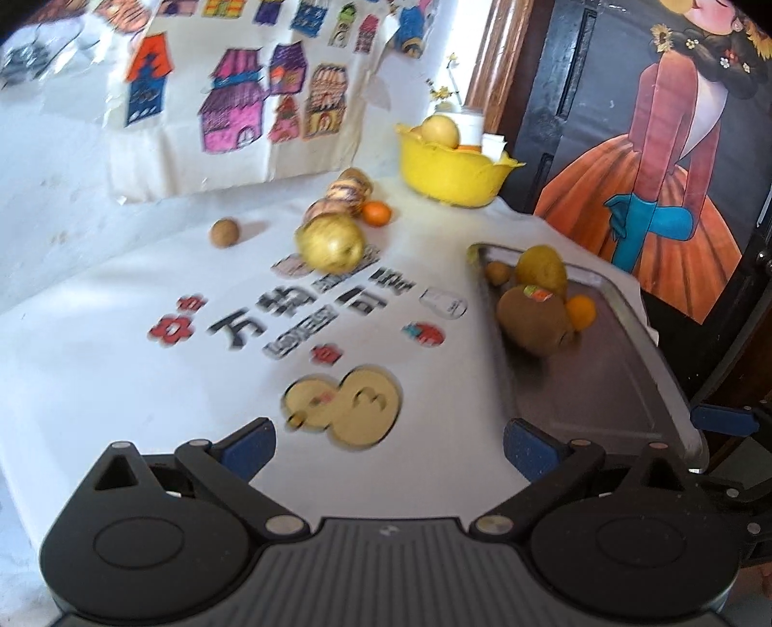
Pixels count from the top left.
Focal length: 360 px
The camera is 0.15 m above the table.
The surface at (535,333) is 0.03 m above the table.
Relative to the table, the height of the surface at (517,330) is 0.02 m.
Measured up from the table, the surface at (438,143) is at 0.10 m.
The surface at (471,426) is 0.00 m above the table.
